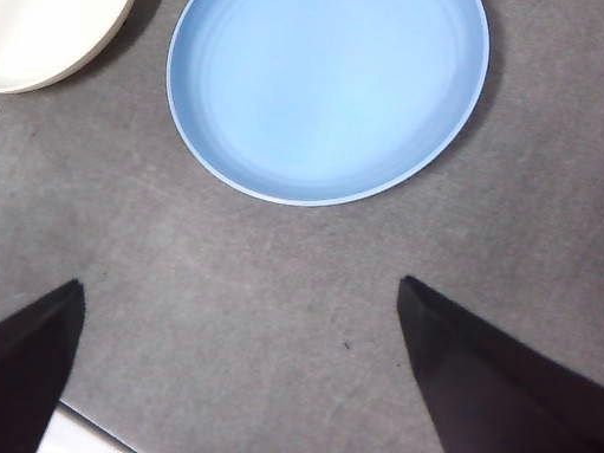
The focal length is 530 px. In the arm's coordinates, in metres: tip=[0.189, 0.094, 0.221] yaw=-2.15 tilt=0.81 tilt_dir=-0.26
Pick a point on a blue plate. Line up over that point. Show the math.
Blue plate: at (328, 59)
Going straight down, the gripper lands at: (351, 349)
Error right in the image ≈ -0.001 m
Error up in the image ≈ 0.184 m
Image right, in the arm's axes = (cos(yaw), sin(yaw)) = (cos(-2.15), sin(-2.15)) = (-0.547, -0.837)
Image up, in the arm's axes = (-sin(yaw), cos(yaw)) = (0.837, -0.547)
Move = error right · image right + error up · image up = -0.001 · (-0.547, -0.837) + 0.184 · (0.837, -0.547) = (0.155, -0.100) m
New position = tip + move = (0.189, 0.094) + (0.155, -0.100) = (0.344, -0.006) m
Distance to move = √(0.155² + (-0.100)²) = 0.184 m
Already lined up (within 0.02 m)? 0.184 ≥ 0.02, so no
